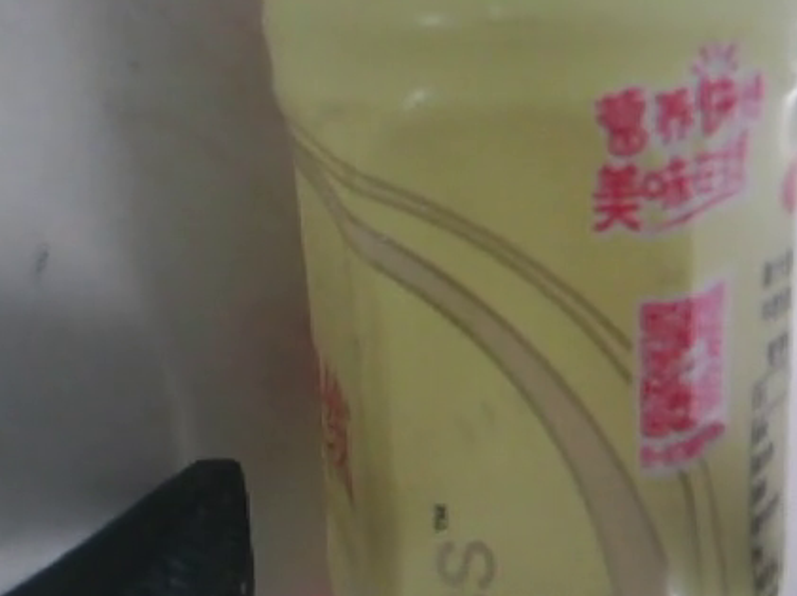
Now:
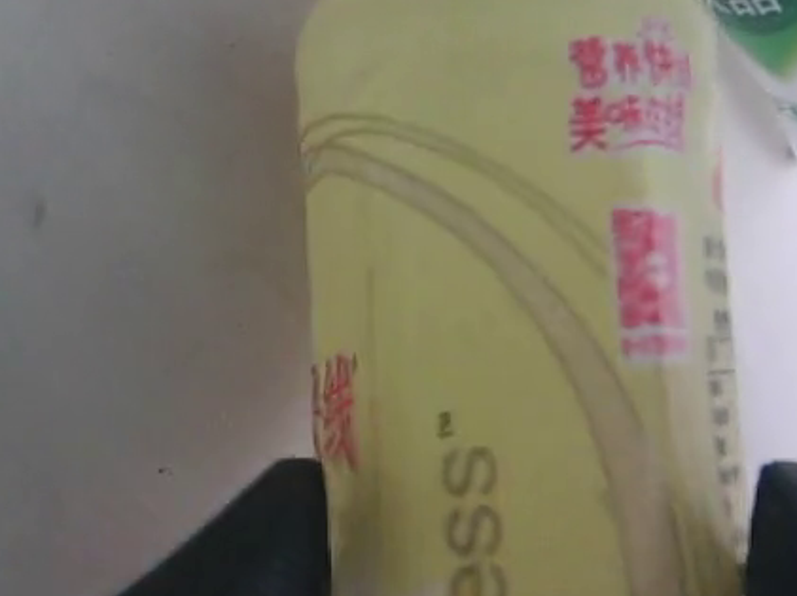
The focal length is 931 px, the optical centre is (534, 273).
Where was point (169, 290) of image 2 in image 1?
[200, 346]
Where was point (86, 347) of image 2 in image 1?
[103, 412]
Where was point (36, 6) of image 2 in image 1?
[62, 20]
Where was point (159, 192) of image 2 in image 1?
[195, 235]
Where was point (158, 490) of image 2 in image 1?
hidden
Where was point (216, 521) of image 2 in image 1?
on the gripper
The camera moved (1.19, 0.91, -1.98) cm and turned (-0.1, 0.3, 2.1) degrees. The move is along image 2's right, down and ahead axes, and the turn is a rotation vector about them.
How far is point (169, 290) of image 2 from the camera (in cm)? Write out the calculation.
In image 1: (200, 346)
Lens distortion: small
With the camera's turn undone = (200, 346) rotated by (0.1, -0.3, -2.1) degrees = (197, 357)
Disparity in y = 357 - 290 = 67 px
Pixels from centre = 357 - 273 = 84 px
Depth = (focal length × move down - pixels from centre × move ahead) / disparity = (931 × 0.91 - 84 × (-1.98)) / 67 = (847.21 - (-166.32)) / 67 = 1013.53 / 67 = 15.1 cm
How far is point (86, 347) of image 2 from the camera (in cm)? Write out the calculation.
In image 1: (103, 412)
Lens distortion: small
With the camera's turn undone = (103, 412) rotated by (0.1, -0.3, -2.1) degrees = (103, 426)
Disparity in y = 426 - 347 = 79 px
Pixels from centre = 426 - 273 = 153 px
Depth = (focal length × move down - pixels from centre × move ahead) / disparity = (931 × 0.91 - 153 × (-1.98)) / 79 = (847.21 - (-302.94)) / 79 = 1150.15 / 79 = 14.6 cm
